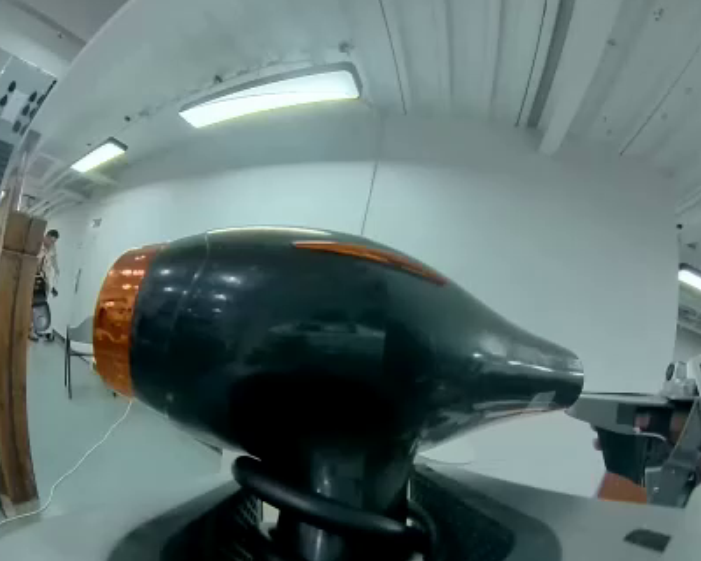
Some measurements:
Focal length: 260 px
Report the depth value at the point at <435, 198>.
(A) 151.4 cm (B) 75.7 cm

(A)

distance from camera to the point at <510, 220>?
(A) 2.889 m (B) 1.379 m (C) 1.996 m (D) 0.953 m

(B)

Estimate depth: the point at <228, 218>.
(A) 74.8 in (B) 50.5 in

(A)

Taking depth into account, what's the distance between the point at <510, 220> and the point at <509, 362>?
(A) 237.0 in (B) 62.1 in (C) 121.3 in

(B)

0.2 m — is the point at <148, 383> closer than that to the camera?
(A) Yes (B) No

(A)

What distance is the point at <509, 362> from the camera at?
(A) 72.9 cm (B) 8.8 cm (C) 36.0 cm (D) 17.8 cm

(B)

